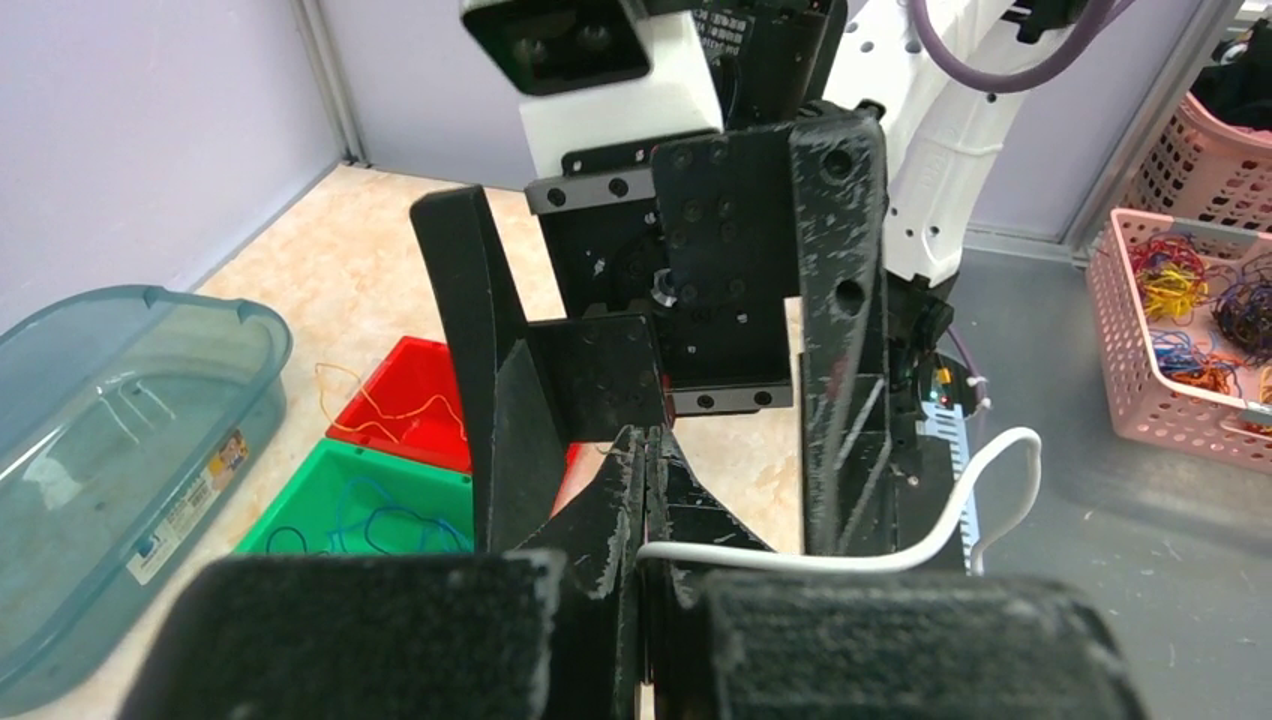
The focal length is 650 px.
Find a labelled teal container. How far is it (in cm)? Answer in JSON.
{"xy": [143, 404], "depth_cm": 61.4}
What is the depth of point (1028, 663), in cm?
3.0
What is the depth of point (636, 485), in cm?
10.5
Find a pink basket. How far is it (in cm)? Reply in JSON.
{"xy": [1203, 179], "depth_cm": 71.8}
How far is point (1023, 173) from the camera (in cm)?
78.2
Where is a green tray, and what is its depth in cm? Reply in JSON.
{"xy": [356, 486], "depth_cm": 49.8}
